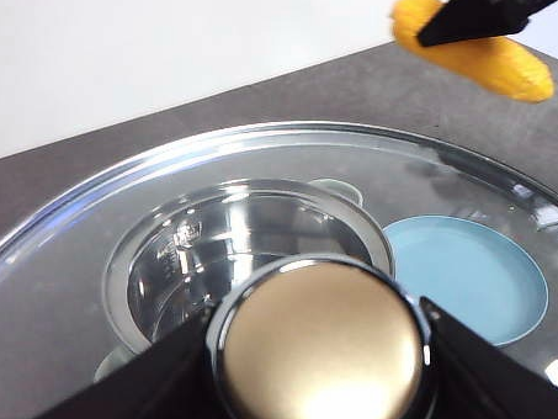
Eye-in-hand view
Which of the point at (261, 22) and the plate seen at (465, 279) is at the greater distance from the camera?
The point at (261, 22).
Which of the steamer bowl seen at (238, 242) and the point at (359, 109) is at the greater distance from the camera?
The point at (359, 109).
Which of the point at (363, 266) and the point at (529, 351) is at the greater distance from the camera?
The point at (529, 351).
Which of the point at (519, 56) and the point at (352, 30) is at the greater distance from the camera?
The point at (352, 30).
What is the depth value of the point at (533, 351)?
0.546 m.
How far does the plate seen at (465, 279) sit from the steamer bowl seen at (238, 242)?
0.275 m.
